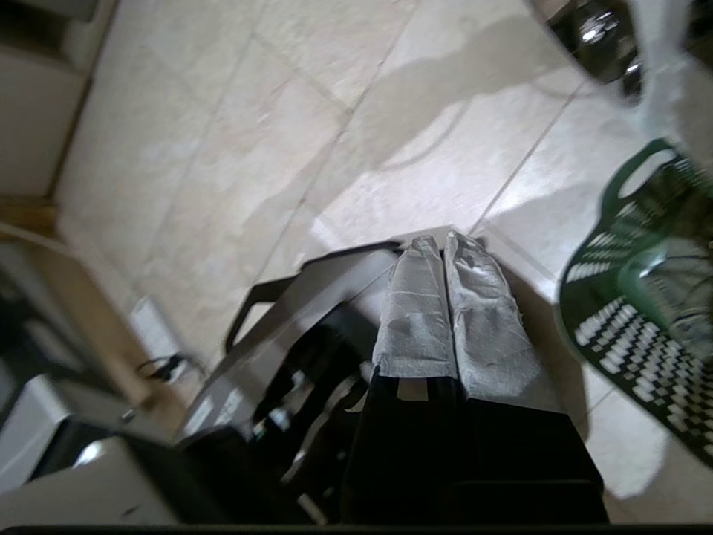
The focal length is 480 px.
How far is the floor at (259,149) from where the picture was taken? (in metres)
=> 1.136 m.
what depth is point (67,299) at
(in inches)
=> 59.0 in.
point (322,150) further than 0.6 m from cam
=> Yep.
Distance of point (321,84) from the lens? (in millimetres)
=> 1027 mm.
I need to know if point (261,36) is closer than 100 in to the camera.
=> Yep.
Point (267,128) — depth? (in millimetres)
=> 1119 mm.
